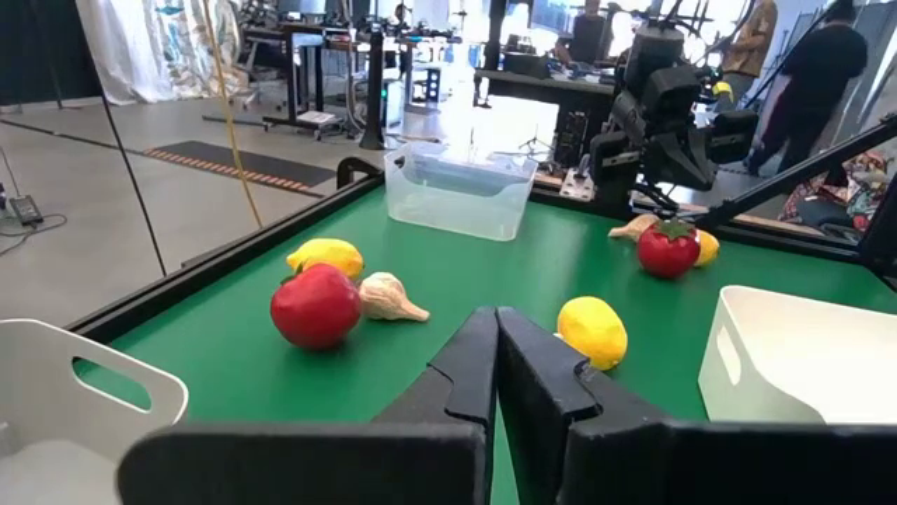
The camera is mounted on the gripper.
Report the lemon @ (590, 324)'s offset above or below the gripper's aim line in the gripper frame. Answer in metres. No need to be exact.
The gripper's vertical error to the lemon @ (590, 324), expressed in its own frame, is 0.12 metres down.

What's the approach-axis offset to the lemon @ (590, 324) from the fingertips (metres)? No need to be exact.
I'd say 0.23 metres.

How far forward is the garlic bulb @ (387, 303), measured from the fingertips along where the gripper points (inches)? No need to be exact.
It's 10 inches.

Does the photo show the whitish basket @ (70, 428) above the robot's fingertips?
No.

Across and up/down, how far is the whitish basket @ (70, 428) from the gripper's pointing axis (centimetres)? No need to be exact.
Shift 23 centimetres to the left and 12 centimetres down.

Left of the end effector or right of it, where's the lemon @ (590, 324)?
Should be right.

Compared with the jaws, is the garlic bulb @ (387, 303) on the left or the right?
Left, I think.

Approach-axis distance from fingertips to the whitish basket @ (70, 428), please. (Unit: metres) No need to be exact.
The whitish basket @ (70, 428) is 0.11 metres ahead.

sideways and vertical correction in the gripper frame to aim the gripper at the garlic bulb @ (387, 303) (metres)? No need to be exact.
The in-plane displacement from the gripper axis to the garlic bulb @ (387, 303) amounts to 0.07 metres to the left and 0.12 metres down.

